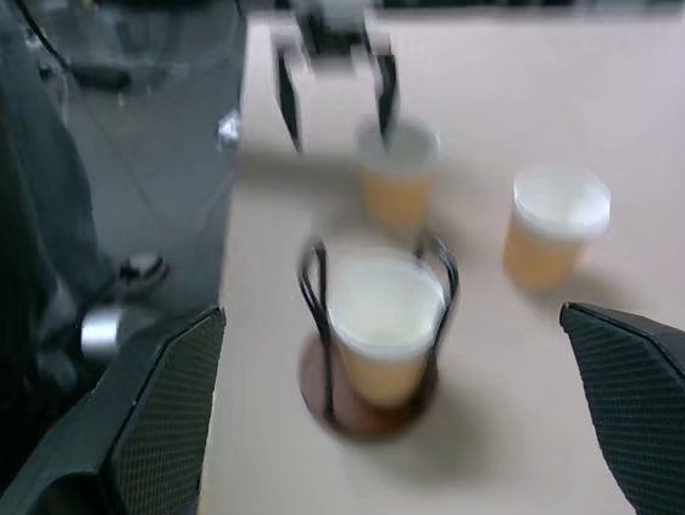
Prompt: Say the depth of the surface at (302, 450).
(A) 14.9 centimetres (B) 157.0 centimetres (C) 32.7 centimetres (D) 71.7 centimetres
Response: C

Prompt: What depth does the camera see the surface at (445, 498) at?
(A) 62.0 centimetres (B) 30.6 centimetres
Response: B

Prompt: Find the distance between the surface at (528, 315) and the camera.
(A) 23.3 centimetres (B) 39.9 centimetres
Response: B

Prompt: Would you say the surface at (18, 314) sits under 55 centimetres away from the camera?
(A) No (B) Yes
Response: B

Prompt: What is the distance between the camera and the surface at (29, 422)?
(A) 6.0 centimetres (B) 21.3 centimetres (C) 40.4 centimetres (D) 11.3 centimetres
Response: C

Prompt: Tell me the distance from the viewpoint to the surface at (380, 177).
(A) 41.3 centimetres (B) 71.8 centimetres (C) 124.9 centimetres (D) 217.3 centimetres
Response: A

